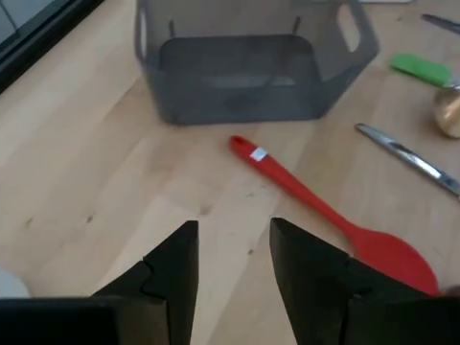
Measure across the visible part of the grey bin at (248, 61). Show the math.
Real span ~ 18.2 cm
Edge pixels: (140, 62), (369, 62)
Span in pixels = 369 - 140 = 229 px
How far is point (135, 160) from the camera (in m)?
0.288
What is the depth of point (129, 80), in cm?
33.2
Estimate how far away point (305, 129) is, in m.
0.305
